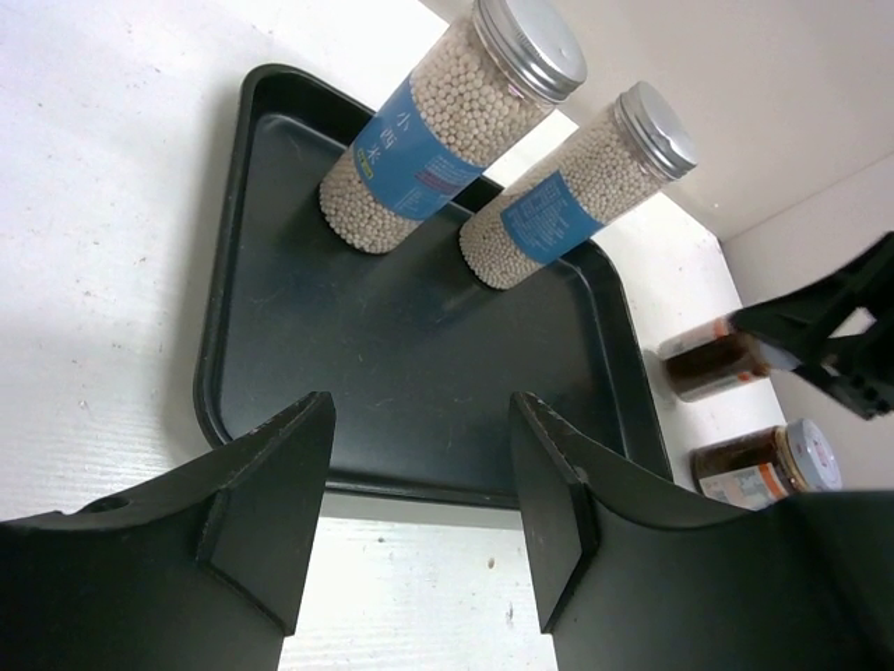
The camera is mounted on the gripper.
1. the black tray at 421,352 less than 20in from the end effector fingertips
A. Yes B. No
A
